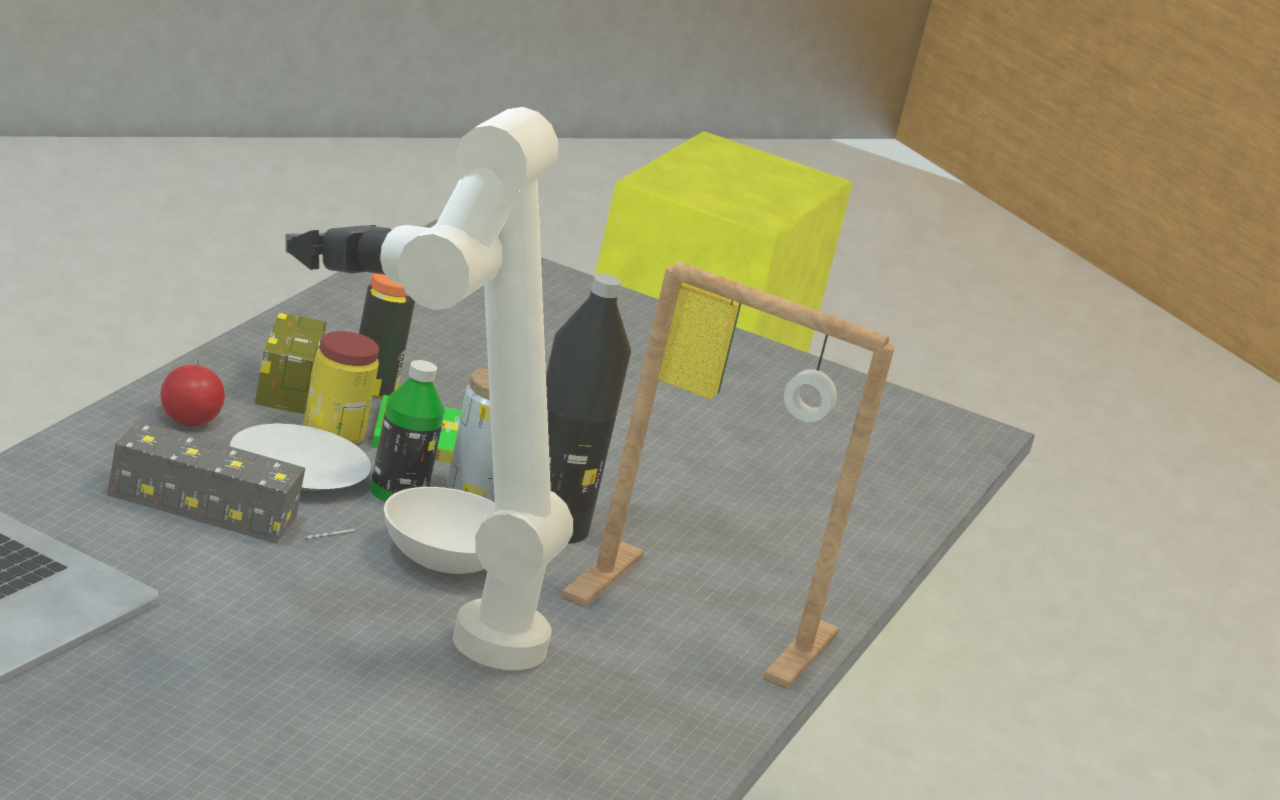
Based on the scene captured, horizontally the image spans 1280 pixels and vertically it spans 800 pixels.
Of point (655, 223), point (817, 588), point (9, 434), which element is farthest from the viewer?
point (9, 434)

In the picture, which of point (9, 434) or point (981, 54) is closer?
point (9, 434)

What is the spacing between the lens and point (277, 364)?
10.949 ft

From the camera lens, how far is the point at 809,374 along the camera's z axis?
116.02 inches

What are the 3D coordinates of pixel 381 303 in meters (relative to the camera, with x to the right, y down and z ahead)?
(-0.313, -0.117, 3.395)

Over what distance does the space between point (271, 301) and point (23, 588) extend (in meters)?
3.055

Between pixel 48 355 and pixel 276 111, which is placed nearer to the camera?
pixel 48 355

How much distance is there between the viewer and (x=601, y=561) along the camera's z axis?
312.4 centimetres

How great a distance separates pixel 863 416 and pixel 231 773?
0.773 meters

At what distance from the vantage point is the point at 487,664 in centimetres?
289.5

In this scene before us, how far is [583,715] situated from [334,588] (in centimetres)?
32.2

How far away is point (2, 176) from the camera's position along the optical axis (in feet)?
20.204

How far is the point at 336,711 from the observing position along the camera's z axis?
2.757m

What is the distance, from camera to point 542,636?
9.558 ft

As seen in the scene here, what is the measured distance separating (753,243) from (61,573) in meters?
1.992

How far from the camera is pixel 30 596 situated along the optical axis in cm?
280.9

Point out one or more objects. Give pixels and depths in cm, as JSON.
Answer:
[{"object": "plate", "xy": [308, 452], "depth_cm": 326.1}, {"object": "box", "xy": [289, 362], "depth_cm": 333.6}]

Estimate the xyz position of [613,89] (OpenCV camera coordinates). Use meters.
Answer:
(-0.069, -0.803, 7.246)
